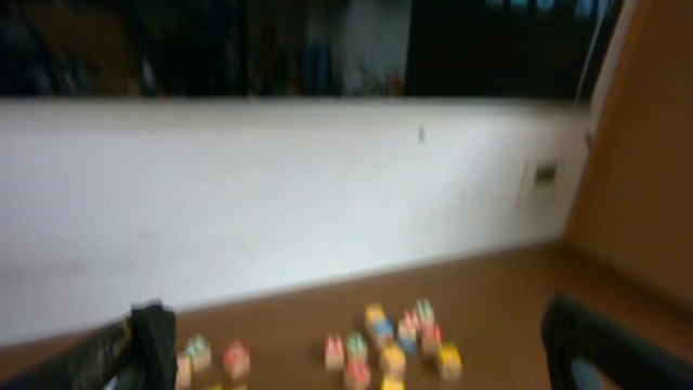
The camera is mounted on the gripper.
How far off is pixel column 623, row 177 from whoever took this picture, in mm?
around 925 millimeters
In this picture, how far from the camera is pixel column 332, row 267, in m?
around 0.777 meters
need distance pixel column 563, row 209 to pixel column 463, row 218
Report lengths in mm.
around 394 millimeters
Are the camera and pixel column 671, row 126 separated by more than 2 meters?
no
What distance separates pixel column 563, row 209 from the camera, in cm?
around 105.2 centimeters
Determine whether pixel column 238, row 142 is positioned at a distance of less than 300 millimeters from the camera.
no
